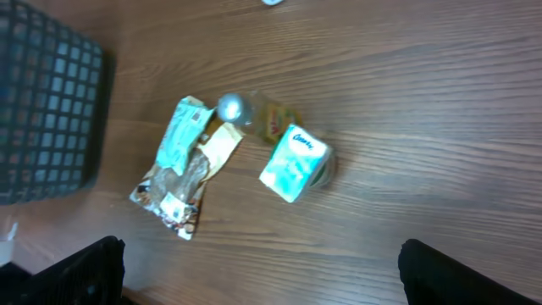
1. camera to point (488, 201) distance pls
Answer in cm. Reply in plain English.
30.8 centimeters.
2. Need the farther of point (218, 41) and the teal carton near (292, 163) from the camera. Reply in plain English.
My answer is point (218, 41).
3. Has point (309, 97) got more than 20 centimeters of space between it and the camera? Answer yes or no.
yes
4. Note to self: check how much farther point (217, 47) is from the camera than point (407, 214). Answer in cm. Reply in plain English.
About 16.7 centimeters further away.
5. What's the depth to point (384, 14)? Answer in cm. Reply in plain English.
Looks like 37.9 centimeters.
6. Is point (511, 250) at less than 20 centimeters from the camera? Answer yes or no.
no
